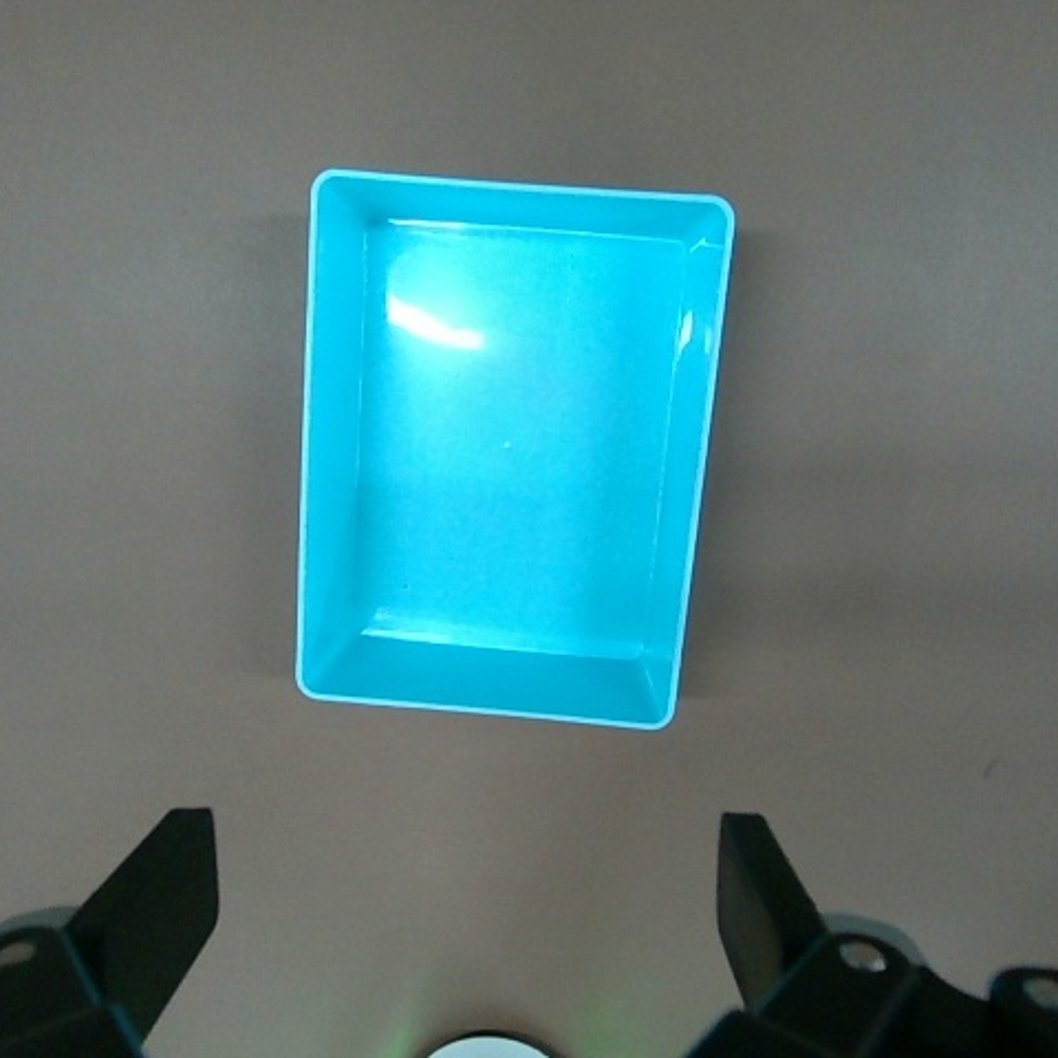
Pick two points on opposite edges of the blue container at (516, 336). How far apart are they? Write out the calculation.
Actual size ≈ 32.5 cm
Edge pixels: (489, 712), (524, 185)
Apparent size = sqrt((524 - 489)^2 + (712 - 185)^2) = 528 px
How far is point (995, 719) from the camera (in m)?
0.638
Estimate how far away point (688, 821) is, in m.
0.663
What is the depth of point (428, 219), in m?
0.576
